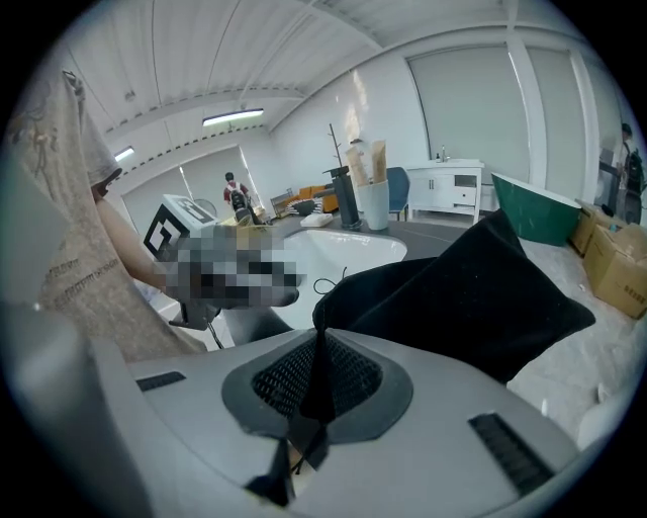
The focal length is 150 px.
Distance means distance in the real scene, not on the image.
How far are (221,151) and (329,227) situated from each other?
4.895m

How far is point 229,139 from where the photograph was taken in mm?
3325

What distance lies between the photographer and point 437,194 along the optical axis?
1743 mm

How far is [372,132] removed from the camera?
2285 millimetres

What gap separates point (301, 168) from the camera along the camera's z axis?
3.958m

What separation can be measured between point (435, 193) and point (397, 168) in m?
0.705

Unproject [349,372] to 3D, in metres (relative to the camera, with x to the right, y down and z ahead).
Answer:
(0.016, 0.072, 0.079)

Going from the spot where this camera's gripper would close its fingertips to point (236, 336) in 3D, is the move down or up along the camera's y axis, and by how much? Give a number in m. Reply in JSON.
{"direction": "down", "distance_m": 0.081}

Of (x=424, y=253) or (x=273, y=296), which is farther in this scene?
(x=424, y=253)

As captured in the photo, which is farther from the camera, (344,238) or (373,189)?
(344,238)

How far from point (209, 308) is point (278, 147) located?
5327 millimetres

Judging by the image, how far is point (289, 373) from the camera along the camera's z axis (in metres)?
0.075

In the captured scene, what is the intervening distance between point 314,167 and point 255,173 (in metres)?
1.884

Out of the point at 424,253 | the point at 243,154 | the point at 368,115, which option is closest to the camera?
the point at 424,253

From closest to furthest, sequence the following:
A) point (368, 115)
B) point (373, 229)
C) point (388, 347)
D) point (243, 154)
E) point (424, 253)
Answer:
point (388, 347), point (424, 253), point (373, 229), point (368, 115), point (243, 154)

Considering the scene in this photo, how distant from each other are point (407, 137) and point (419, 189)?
1012mm

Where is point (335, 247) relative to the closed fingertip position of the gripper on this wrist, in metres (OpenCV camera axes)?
(0.048, -0.078, 0.383)

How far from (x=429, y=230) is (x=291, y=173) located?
4.861 m

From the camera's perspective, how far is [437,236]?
29.7 cm

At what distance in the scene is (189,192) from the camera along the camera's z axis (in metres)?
3.138

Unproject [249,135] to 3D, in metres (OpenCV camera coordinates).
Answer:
(-2.176, -3.575, 3.587)

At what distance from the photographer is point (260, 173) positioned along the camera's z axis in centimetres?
414.1

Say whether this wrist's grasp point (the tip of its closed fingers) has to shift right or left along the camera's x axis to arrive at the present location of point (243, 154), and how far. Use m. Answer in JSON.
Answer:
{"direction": "left", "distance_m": 2.302}

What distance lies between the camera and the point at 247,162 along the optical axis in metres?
3.834

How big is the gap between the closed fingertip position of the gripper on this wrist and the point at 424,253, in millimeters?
269

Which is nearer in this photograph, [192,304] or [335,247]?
[192,304]

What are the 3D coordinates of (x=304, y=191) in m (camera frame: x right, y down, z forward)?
(-0.502, -1.811, 4.150)
